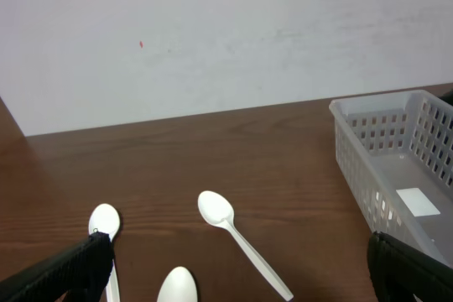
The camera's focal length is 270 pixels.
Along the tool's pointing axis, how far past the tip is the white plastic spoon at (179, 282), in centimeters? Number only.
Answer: 10.7
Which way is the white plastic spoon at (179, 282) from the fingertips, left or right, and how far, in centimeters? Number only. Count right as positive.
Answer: -5.4
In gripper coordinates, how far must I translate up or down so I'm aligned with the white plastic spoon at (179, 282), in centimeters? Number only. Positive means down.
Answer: 15.5
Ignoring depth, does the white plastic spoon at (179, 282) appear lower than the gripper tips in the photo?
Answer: yes
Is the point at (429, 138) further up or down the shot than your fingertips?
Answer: up
